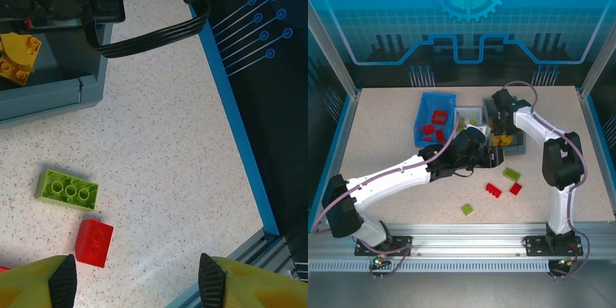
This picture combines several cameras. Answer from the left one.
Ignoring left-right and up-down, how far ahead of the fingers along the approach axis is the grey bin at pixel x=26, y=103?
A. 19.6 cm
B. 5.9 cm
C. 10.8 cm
A.
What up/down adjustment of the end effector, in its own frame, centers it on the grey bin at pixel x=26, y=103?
0.6 cm up.
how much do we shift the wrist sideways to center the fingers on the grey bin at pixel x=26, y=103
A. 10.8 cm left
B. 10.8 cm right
A.
